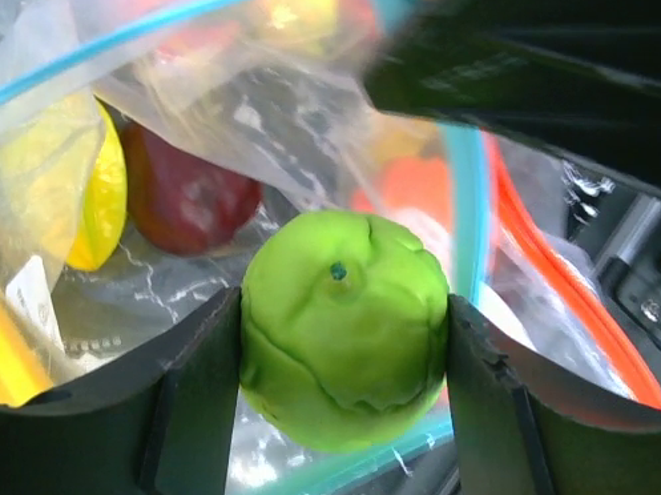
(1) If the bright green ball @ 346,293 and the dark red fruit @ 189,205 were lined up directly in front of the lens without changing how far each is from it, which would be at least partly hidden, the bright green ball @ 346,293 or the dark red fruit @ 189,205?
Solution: The dark red fruit
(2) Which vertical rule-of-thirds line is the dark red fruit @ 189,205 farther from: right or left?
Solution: Right
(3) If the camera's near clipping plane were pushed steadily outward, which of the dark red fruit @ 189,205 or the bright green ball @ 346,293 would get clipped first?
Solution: The bright green ball
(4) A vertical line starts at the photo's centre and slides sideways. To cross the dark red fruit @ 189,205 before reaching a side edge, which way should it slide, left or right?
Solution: Left
